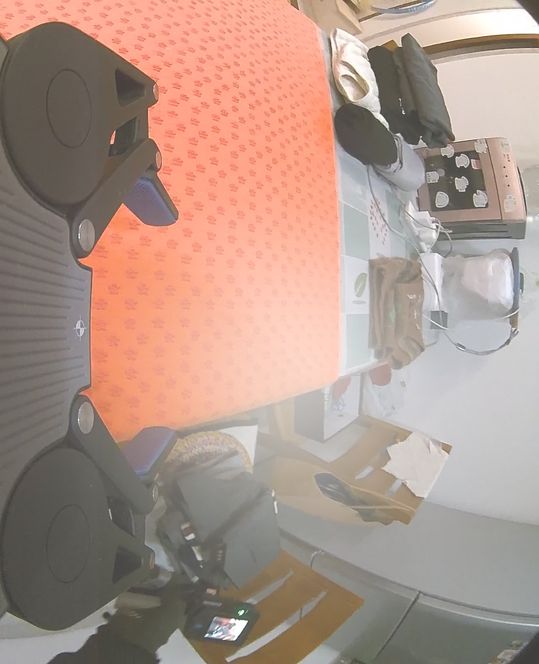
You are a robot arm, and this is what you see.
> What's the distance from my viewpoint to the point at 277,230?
From the look of it, the point at 277,230 is 38.2 cm from the camera.
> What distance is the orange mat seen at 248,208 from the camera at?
The camera is separated from the orange mat seen at 248,208 by 34.6 cm.
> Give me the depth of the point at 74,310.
The range from the camera to the point at 74,310 is 5.6 cm.
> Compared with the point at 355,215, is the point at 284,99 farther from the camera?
No.
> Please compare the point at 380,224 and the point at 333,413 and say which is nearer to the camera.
In the depth comparison of the point at 380,224 and the point at 333,413, the closer one is the point at 380,224.
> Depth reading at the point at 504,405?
The image puts the point at 504,405 at a depth of 79.4 cm.
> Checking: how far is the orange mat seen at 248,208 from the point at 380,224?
The distance of the orange mat seen at 248,208 from the point at 380,224 is about 38.6 cm.
